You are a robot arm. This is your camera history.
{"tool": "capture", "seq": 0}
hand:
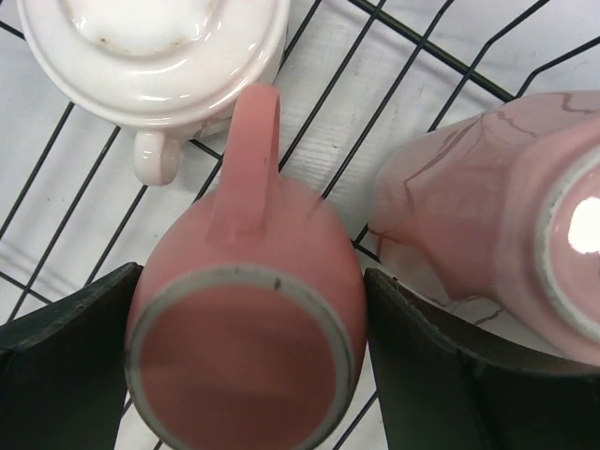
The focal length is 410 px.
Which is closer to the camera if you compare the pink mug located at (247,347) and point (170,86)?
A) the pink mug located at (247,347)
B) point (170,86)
A

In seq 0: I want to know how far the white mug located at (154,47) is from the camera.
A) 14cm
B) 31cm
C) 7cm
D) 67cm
A

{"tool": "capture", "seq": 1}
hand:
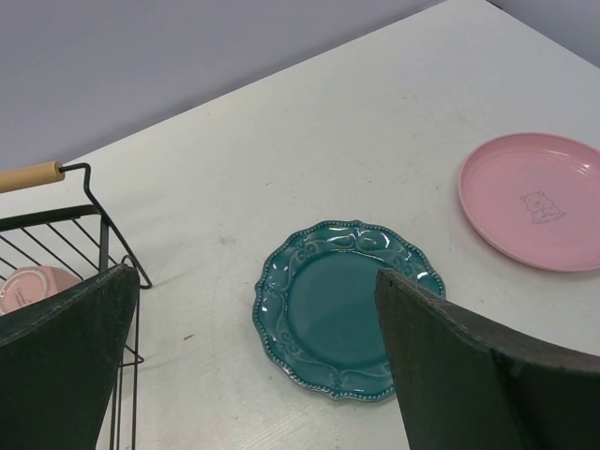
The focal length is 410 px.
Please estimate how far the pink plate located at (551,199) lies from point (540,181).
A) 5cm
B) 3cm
B

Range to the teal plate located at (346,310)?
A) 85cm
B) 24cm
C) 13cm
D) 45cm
D

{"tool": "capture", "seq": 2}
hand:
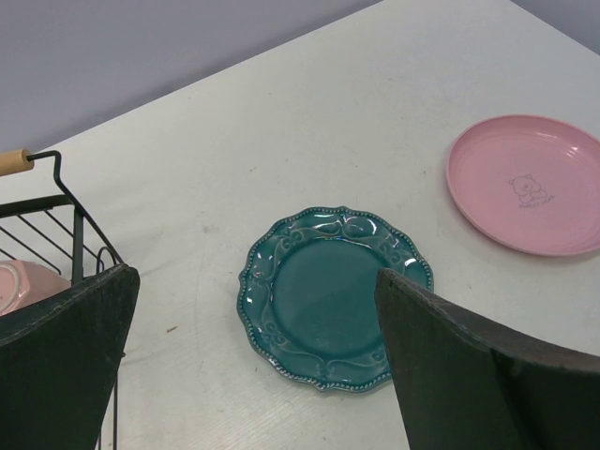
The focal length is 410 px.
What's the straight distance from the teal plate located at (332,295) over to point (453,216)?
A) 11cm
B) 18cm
B

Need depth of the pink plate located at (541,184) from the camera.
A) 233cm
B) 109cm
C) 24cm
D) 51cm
D

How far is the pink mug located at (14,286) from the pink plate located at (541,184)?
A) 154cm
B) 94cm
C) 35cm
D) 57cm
D

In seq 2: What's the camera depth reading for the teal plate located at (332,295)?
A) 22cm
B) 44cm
B

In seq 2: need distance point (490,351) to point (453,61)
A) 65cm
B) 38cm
A

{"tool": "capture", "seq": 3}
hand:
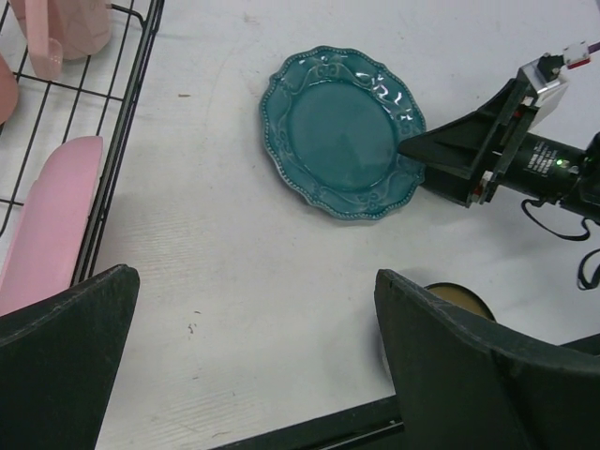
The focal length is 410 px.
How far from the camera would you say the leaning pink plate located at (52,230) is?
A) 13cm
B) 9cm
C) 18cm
C

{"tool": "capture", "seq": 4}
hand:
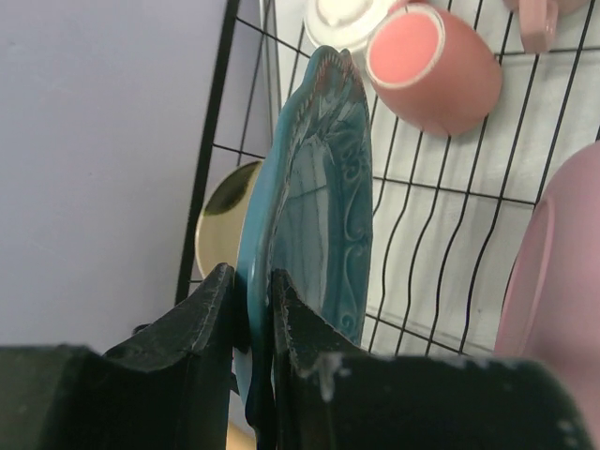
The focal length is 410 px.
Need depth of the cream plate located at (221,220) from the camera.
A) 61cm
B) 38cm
B

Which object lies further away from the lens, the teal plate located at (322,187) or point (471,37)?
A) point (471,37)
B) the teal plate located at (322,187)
A

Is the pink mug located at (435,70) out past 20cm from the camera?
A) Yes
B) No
A

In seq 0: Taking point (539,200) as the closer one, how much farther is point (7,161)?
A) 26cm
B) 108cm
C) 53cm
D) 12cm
D

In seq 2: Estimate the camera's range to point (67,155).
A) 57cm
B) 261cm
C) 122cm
A

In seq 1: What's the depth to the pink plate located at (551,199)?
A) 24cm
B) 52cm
B

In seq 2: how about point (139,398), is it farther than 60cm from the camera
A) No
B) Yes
A

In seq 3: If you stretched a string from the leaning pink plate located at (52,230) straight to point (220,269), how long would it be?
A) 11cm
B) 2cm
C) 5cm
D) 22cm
D

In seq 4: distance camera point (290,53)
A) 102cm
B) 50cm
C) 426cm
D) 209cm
B

